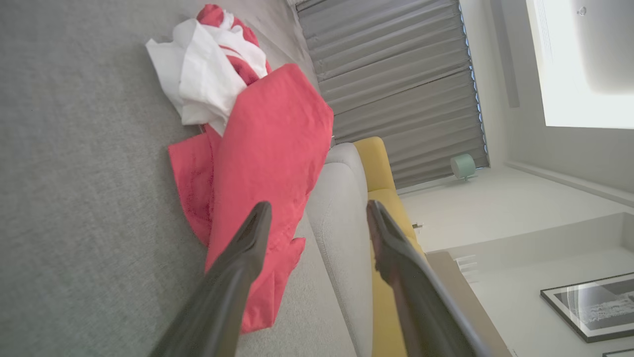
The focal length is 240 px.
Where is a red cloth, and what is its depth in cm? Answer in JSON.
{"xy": [240, 169], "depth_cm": 16.4}
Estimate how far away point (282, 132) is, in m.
0.192
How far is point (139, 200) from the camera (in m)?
0.148
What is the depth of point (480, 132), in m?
3.359
